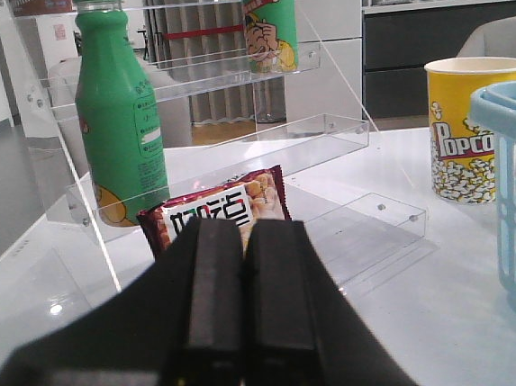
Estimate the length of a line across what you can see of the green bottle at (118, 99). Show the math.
Physical size: about 6.4 cm
Edges: (77, 108), (154, 92)
Size in pixels = sqrt((154 - 77)^2 + (108 - 92)^2) = 79 px
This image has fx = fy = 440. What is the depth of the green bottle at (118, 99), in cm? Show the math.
Depth = focal length * physical size / size in pixels = 440 * 6.4 / 79 = 35.6 cm
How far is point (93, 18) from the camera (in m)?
0.343
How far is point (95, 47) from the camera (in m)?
0.352
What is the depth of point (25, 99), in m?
0.463
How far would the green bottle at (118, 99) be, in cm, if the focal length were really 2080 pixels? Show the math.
Depth = focal length * physical size / size in pixels = 2080 * 6.4 / 79 = 168.5 cm
